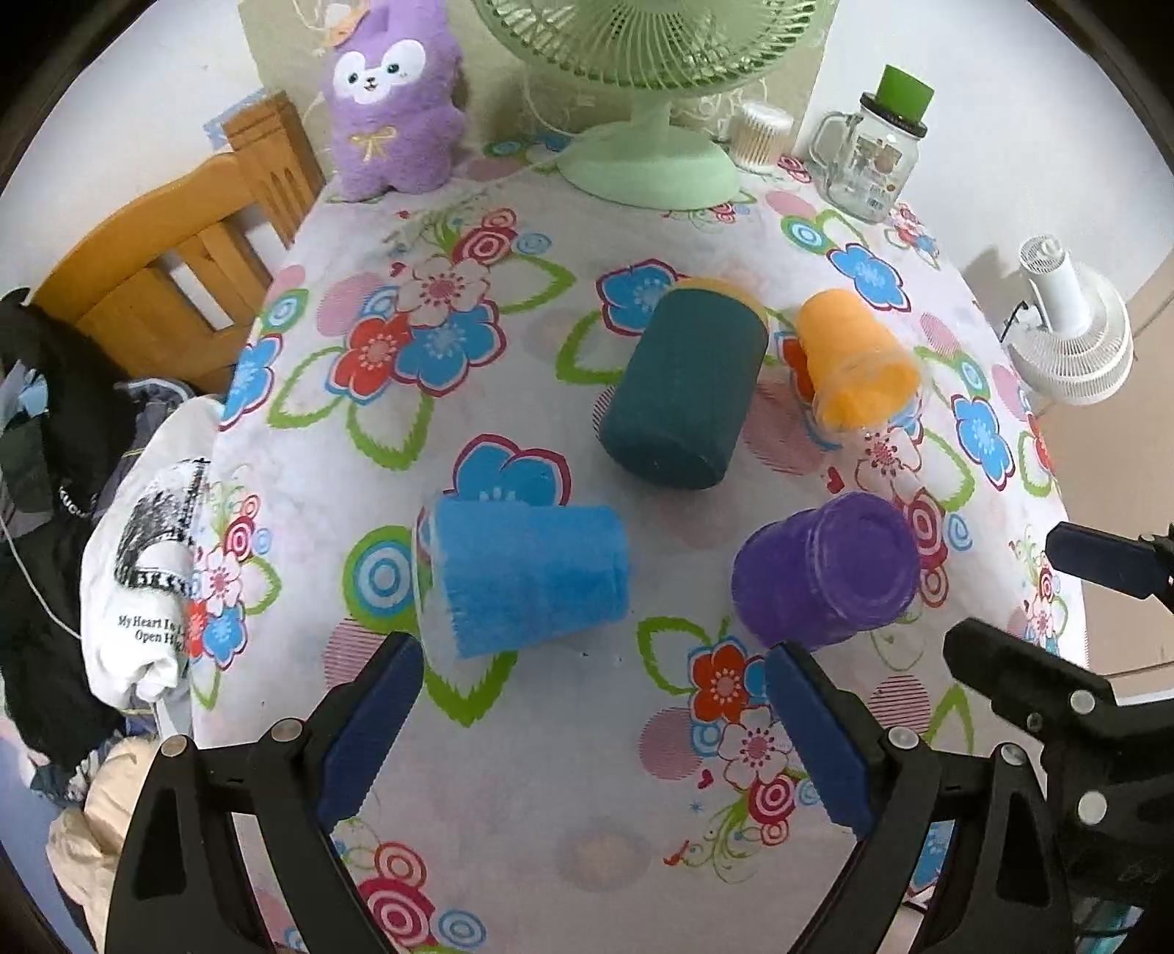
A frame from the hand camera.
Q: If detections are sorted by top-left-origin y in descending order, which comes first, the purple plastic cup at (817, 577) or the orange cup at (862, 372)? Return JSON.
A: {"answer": "the purple plastic cup"}
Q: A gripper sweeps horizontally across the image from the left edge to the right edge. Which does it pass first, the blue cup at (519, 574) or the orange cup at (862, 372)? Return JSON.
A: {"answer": "the blue cup"}
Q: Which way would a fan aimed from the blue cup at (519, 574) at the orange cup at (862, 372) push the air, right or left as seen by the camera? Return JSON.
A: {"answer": "right"}
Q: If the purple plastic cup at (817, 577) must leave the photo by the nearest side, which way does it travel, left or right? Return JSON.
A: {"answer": "right"}
